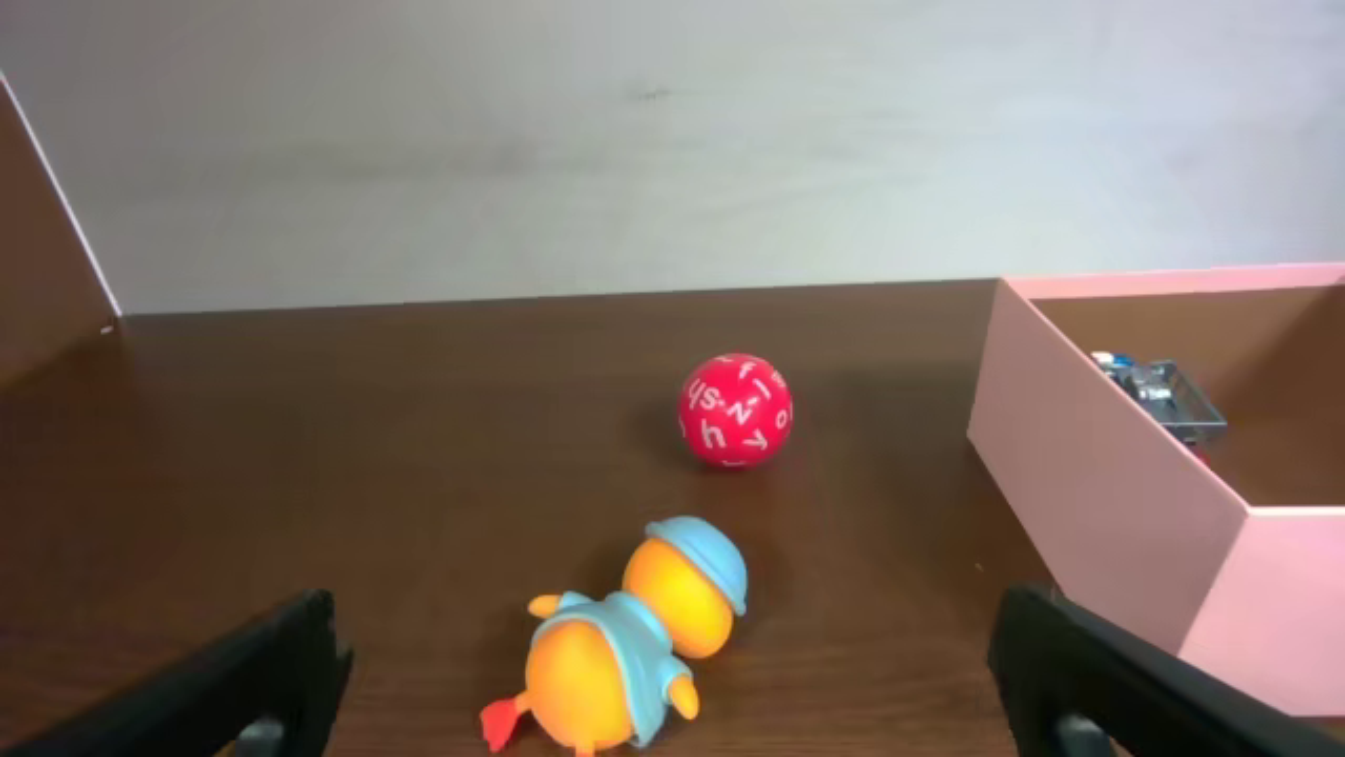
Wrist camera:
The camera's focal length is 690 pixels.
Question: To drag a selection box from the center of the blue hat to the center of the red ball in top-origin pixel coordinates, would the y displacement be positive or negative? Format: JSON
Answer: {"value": "negative"}

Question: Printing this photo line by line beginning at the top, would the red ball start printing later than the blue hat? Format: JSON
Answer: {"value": "no"}

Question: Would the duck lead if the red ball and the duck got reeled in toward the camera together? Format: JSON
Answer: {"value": "yes"}

